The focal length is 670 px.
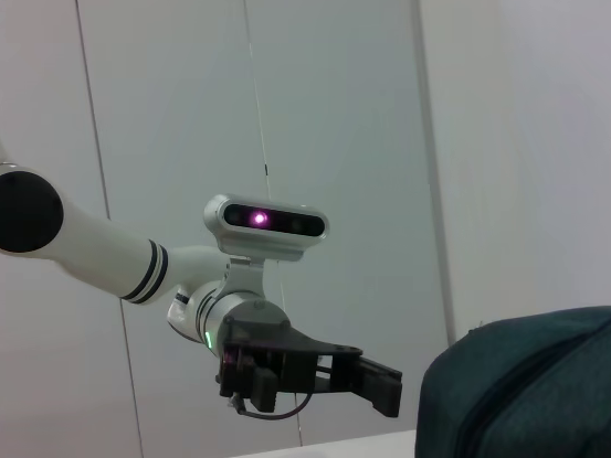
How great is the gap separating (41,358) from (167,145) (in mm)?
581

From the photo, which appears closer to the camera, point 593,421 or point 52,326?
point 593,421

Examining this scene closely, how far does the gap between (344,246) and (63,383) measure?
73.2cm

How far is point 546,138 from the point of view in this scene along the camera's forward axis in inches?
38.08

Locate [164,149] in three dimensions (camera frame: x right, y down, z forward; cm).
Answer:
(-32.2, -18.1, 152.3)

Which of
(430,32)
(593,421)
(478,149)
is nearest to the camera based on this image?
(593,421)

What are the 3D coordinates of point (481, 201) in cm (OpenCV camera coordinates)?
(32.3, -5.1, 124.1)

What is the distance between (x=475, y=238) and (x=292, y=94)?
527mm

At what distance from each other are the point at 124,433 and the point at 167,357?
8.29 inches

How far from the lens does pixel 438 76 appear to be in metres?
1.399

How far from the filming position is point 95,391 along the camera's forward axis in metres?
1.567

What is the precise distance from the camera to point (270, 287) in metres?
1.531

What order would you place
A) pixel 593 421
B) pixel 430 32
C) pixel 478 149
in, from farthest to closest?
pixel 430 32 > pixel 478 149 > pixel 593 421

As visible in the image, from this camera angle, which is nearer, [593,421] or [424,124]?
[593,421]

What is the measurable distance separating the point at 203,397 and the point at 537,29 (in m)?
1.070

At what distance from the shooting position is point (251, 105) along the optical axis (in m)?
1.513

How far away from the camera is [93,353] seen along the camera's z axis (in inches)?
61.45

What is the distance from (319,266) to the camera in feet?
5.013

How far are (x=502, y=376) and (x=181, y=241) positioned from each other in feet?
4.144

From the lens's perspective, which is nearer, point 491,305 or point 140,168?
point 491,305

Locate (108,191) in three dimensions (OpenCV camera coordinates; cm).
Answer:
(-45.0, -8.6, 153.2)

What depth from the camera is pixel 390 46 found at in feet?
4.914

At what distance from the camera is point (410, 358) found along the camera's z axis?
1.533 m
